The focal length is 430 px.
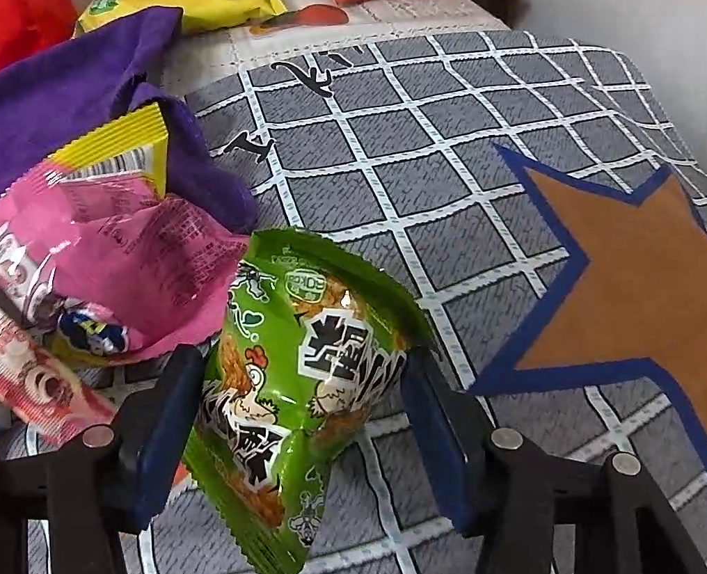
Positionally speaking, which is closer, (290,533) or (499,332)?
(290,533)

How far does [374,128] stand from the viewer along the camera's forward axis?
21.2cm

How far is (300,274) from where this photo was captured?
0.094 meters

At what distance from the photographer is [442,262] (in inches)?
6.62

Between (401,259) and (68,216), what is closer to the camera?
(68,216)

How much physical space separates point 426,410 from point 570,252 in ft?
0.376

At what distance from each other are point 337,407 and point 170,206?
8.7cm

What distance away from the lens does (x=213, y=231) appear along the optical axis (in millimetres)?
148

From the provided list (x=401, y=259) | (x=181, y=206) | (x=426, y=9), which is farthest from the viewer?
(x=426, y=9)

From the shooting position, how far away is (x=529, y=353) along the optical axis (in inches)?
5.72

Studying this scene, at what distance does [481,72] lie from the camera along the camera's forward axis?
0.800 feet

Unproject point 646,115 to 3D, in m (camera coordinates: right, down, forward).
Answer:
(0.224, -0.118, 0.246)

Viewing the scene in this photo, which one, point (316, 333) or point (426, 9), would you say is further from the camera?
point (426, 9)

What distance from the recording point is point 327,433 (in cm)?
9.1

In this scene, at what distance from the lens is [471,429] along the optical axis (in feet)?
0.269

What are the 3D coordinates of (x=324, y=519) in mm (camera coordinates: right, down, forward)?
(-7, 74, 121)

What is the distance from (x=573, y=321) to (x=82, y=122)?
0.970 feet

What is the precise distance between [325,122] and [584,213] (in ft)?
0.459

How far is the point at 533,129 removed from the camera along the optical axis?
21.3 centimetres

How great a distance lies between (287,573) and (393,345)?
63 millimetres

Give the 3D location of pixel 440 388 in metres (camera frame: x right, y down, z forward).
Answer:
(0.020, 0.024, 0.096)

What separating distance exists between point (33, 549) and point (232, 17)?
36.7 centimetres

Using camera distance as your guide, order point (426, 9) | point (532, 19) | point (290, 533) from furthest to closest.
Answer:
1. point (532, 19)
2. point (426, 9)
3. point (290, 533)
